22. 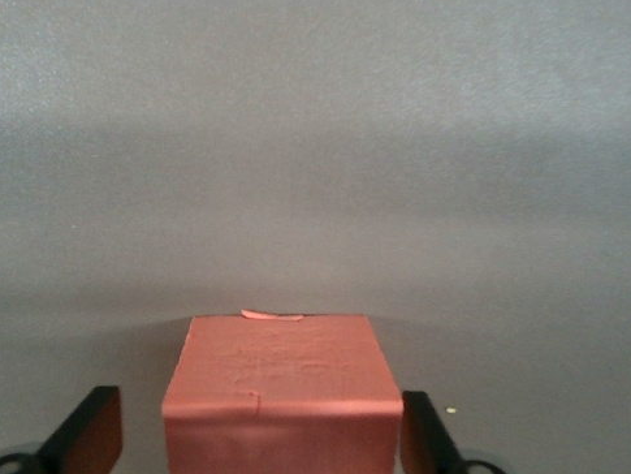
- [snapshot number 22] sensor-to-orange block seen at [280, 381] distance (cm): 13.4
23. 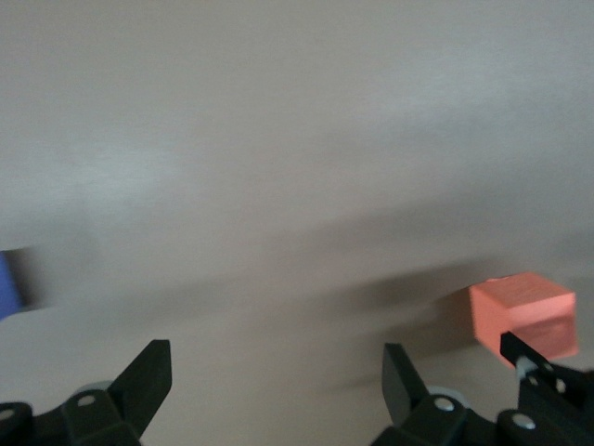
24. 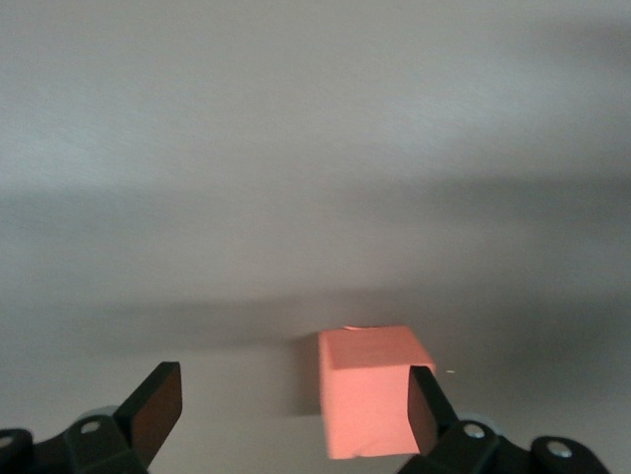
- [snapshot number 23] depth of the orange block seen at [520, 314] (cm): 30.4
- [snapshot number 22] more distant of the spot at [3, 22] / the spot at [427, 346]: spot at [427, 346]
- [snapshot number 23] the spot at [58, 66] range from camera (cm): 30.0
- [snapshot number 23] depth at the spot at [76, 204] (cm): 32.4
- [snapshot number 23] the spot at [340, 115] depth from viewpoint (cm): 32.3
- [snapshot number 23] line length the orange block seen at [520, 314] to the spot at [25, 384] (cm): 46.9
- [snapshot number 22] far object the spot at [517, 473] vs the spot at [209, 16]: spot at [517, 473]
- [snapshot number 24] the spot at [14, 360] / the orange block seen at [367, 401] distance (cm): 24.0
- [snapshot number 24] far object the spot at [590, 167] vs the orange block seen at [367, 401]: spot at [590, 167]
